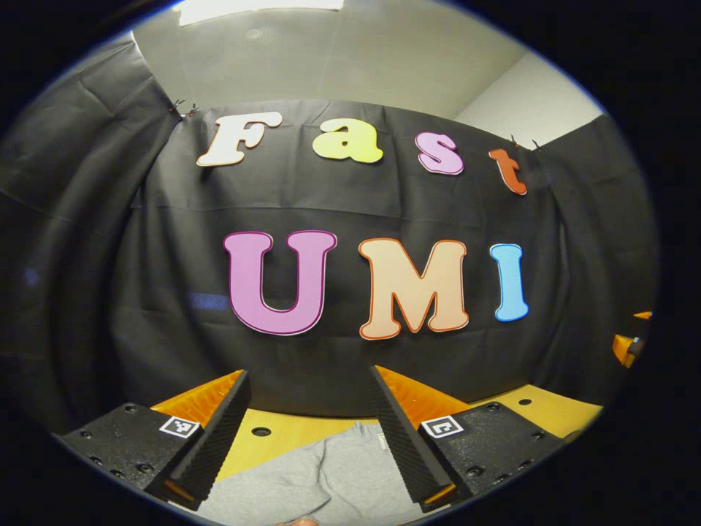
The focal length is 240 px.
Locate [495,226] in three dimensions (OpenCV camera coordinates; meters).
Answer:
(0.507, -0.140, 0.688)

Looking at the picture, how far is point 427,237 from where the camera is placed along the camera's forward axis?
0.638 metres

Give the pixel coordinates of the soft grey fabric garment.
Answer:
(323, 478)

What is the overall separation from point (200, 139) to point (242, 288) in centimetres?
65.8

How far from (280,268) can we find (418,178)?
523 millimetres

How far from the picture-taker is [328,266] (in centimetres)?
58.0

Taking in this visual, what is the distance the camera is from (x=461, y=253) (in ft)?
2.096

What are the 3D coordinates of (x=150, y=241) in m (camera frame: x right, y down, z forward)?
(-0.588, -0.079, 0.506)

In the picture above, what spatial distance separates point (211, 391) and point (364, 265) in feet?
1.701

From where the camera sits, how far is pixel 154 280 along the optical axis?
49.6 cm

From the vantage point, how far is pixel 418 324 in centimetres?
58.0

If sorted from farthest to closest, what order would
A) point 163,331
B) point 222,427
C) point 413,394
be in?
point 163,331
point 413,394
point 222,427

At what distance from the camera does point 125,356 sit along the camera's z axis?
0.396 m

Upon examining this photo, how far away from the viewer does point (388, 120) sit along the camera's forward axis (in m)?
0.729

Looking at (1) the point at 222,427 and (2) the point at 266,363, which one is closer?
(1) the point at 222,427

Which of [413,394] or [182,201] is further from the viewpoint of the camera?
[182,201]

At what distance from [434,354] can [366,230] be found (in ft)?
1.405

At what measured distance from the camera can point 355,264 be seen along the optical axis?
59.3cm
